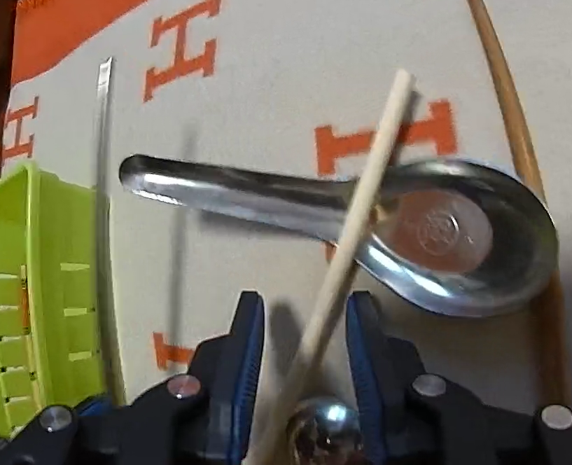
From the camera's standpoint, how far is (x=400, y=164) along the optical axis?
0.118 m

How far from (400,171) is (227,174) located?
5.0 cm

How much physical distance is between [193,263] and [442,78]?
0.373ft

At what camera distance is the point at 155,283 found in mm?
180

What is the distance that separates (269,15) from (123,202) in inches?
4.29

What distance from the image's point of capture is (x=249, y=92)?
155mm

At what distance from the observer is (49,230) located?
168mm

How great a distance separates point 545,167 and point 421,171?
0.116ft

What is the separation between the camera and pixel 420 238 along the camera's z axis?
0.373ft

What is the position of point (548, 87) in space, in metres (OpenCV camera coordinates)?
(0.074, -0.039, 0.099)

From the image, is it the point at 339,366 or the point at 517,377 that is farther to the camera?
the point at 339,366

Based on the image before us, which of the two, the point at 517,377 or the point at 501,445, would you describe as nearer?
the point at 501,445

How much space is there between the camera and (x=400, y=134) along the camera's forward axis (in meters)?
0.124

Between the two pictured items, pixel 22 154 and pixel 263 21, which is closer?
pixel 263 21

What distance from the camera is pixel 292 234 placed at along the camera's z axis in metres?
0.143

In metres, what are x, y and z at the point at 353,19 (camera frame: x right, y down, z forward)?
(0.023, -0.073, 0.133)

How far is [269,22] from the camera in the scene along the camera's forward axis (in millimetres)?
152

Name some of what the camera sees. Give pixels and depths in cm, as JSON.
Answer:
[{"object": "brown chopstick", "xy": [506, 103], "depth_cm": 10.5}, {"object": "big metal soup spoon", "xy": [450, 243], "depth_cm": 10.9}, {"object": "cream chopstick", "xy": [359, 201], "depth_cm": 12.1}]
